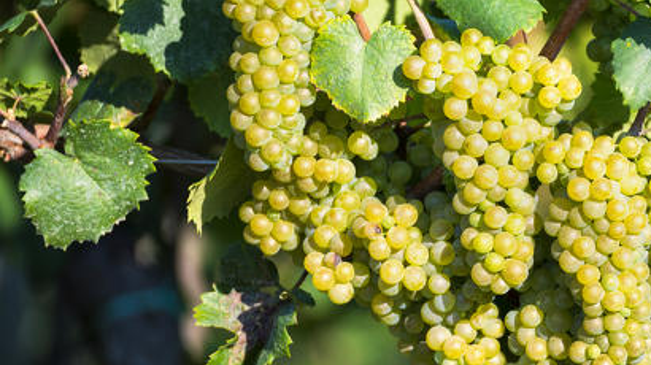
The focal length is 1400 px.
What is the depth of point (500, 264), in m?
0.775
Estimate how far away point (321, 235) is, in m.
0.808
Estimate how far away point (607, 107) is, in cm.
89.3
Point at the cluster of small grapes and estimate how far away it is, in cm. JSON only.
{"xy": [493, 140], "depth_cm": 77.2}
